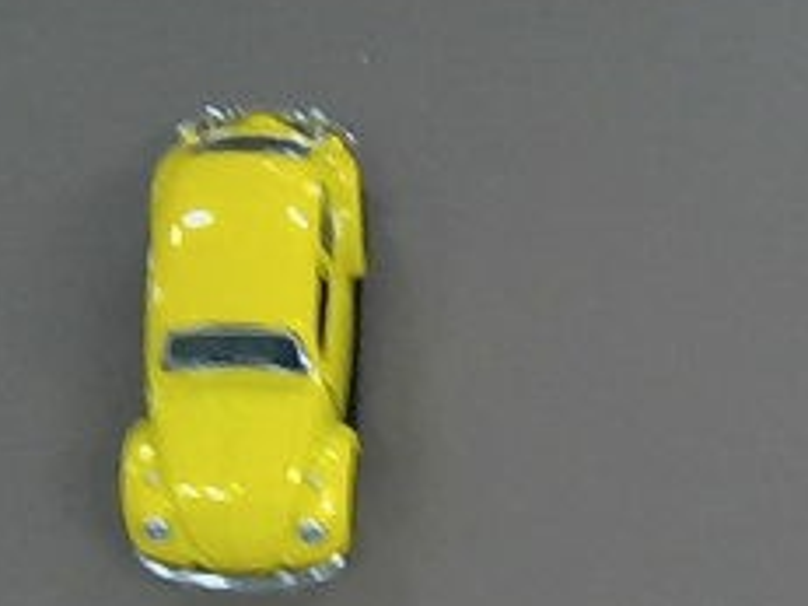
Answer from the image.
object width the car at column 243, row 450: 4.4 centimetres
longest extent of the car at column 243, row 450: 10.8 centimetres
